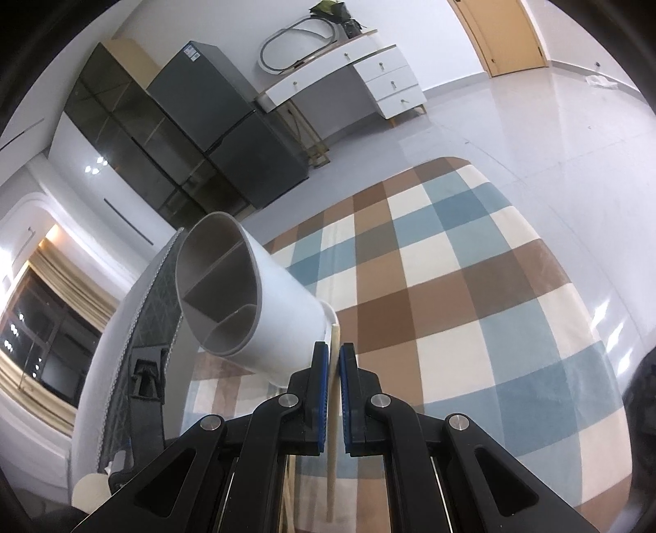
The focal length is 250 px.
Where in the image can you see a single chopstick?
[335,340]

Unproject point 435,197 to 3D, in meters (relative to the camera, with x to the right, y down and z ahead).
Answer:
(0.146, -0.127, 0.332)

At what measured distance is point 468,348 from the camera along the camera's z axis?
0.20 metres

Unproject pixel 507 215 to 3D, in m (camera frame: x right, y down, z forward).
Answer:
(0.208, -0.084, 0.243)

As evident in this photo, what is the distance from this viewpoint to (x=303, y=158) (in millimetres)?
1790

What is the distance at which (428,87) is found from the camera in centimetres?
157.6

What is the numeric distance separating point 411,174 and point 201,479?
1.518 feet

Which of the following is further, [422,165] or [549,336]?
[422,165]

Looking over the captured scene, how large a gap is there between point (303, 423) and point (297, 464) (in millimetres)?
205

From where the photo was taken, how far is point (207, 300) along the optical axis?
0.24 m

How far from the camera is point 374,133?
5.386 feet

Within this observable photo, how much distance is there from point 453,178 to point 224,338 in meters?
0.38

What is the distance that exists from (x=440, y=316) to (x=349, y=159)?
1569 mm

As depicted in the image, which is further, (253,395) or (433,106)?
(433,106)

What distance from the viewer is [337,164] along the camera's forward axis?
1.60 metres

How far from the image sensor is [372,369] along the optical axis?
0.775ft

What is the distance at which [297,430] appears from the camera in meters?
0.06

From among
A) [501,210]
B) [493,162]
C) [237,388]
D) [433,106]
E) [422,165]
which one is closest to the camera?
[501,210]
